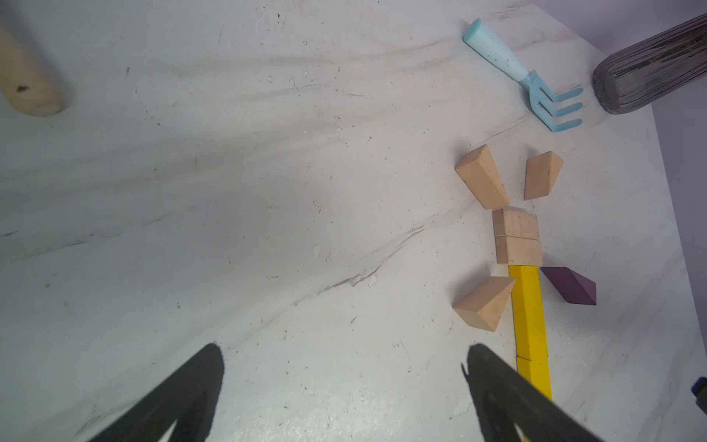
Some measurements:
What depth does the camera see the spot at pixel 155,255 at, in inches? 6.4 in or so.
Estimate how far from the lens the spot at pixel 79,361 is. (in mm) Looks like 140 mm.
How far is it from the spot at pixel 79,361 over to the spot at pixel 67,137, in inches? Looks like 5.0 in.
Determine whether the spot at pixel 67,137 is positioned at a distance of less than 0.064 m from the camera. No
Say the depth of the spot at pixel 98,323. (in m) 0.146 m from the camera.
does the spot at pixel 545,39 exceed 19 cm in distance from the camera Yes
